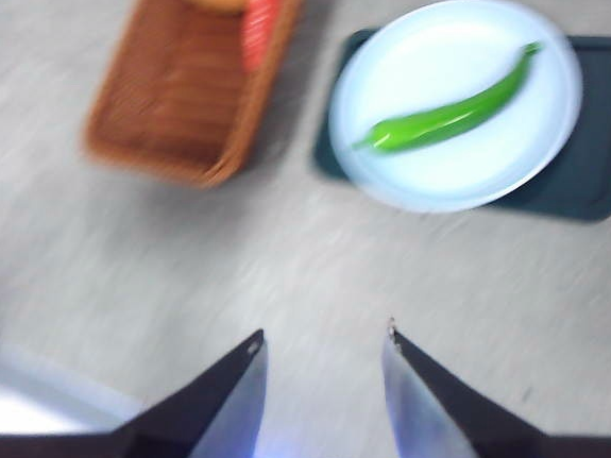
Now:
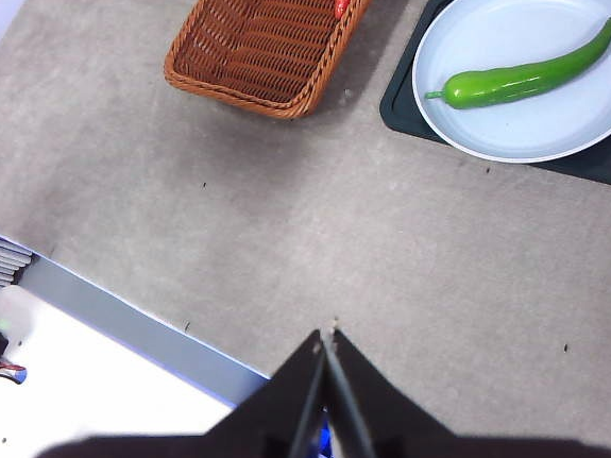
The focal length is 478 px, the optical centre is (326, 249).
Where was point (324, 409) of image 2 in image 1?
on the gripper
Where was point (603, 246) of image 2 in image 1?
[548, 283]
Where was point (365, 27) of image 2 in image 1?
[285, 75]
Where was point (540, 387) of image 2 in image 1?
hidden
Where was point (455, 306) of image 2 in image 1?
hidden
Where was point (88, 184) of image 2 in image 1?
[23, 267]
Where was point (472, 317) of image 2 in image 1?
hidden
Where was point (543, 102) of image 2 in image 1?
[471, 139]
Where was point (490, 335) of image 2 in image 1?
hidden
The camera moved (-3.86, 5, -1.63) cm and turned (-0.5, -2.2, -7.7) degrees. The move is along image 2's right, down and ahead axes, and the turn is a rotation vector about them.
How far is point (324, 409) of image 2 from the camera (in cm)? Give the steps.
Match in image 1: it moves with the camera, so can't triangulate
Depth by eye ≈ 11.9 cm
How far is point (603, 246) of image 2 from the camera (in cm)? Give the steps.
Match in image 1: (548, 283)
Lens distortion: small
Corrected for the turn = (548, 283) rotated by (0.5, 2.2, 7.7) degrees = (564, 311)
Parallax in y = 311 - 246 = 65 px
Pixels from centre = 311 - 249 = 62 px
Depth = (focal length × move down - pixels from centre × move ahead) / parallax = (478 × 5 - 62 × (-1.63)) / 65 = (2390 - (-101.06)) / 65 = 2491.06 / 65 = 38.3 cm
